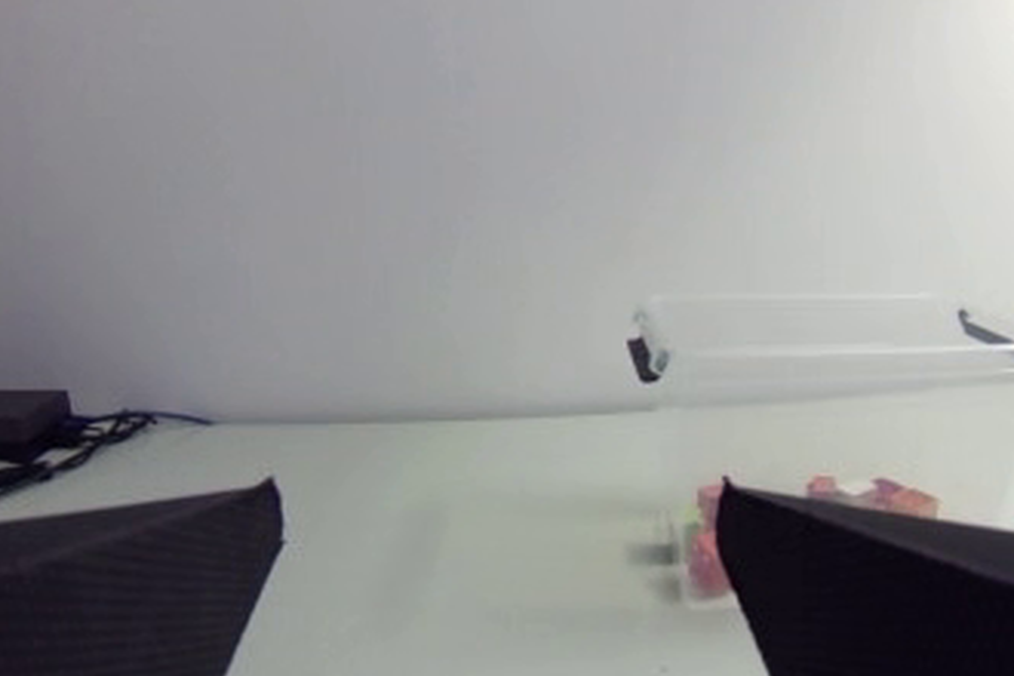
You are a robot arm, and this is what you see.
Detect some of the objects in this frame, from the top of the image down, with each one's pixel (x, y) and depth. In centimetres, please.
pink object: [892, 496]; 37.7 cm
pink object: [708, 573]; 41.1 cm

